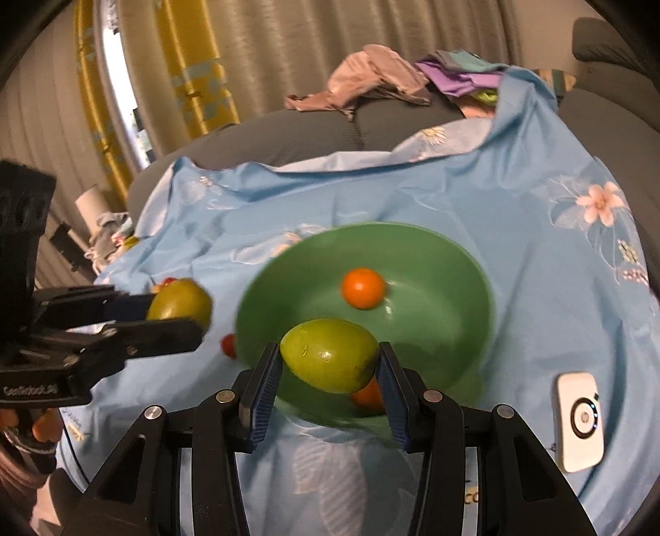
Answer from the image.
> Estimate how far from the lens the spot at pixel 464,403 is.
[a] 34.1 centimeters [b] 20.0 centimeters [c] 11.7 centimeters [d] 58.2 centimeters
c
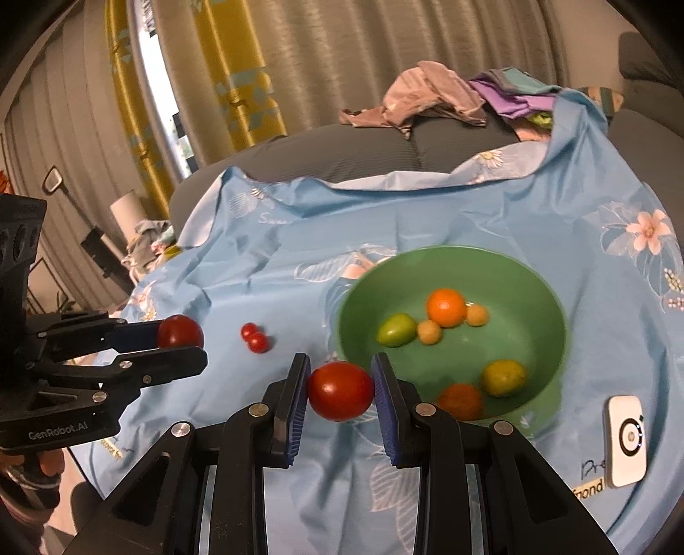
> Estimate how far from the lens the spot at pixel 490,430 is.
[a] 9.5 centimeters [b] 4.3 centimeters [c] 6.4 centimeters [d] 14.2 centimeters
c
